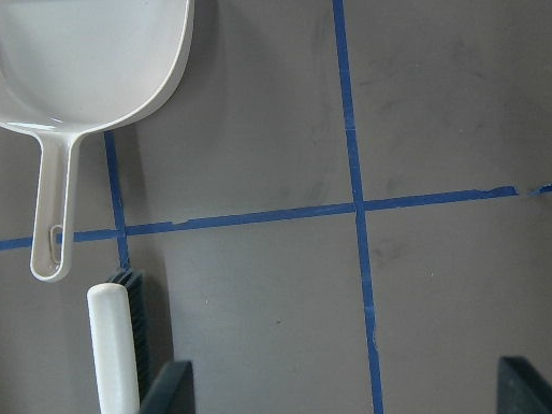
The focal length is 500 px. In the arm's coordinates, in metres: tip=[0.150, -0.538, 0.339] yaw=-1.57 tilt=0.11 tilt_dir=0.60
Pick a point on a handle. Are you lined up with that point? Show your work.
Handle: pixel (54, 216)
Where the gripper would land: (341, 246)
Error right in the picture: about -0.255 m
Error up in the picture: about 0.039 m
Picture right, in the arm's axes = (cos(yaw), sin(yaw)) = (cos(-1.57), sin(-1.57)) = (0.001, -1.000)
Picture up, in the arm's axes = (-sin(yaw), cos(yaw)) = (1.000, 0.001)
Move = error right * picture right + error up * picture up = -0.255 * (0.001, -1.000) + 0.039 * (1.000, 0.001) = (0.039, 0.255) m
New position = tip + move = (0.150, -0.538) + (0.039, 0.255) = (0.189, -0.283) m
Length of the move = sqrt(0.039^2 + 0.255^2) = 0.258 m
Lined up (within 0.02 m)? 0.258 >= 0.02, so no
